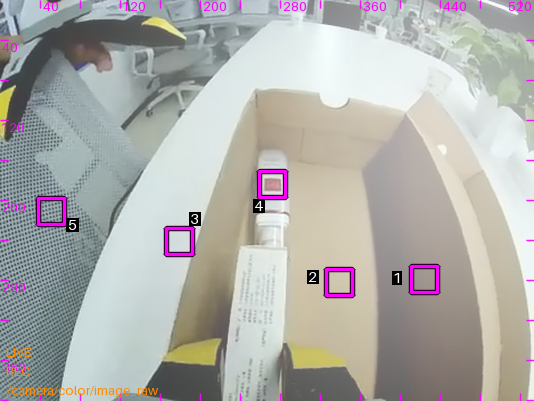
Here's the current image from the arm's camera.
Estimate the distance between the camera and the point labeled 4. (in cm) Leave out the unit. 20.9
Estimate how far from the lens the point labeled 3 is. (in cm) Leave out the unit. 20.6
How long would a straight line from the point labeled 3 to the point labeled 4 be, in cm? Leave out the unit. 9.8
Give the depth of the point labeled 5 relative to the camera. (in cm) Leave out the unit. 16.4
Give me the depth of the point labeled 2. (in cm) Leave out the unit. 18.4
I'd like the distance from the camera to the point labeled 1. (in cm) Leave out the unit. 14.0
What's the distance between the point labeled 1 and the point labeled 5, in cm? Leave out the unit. 32.6
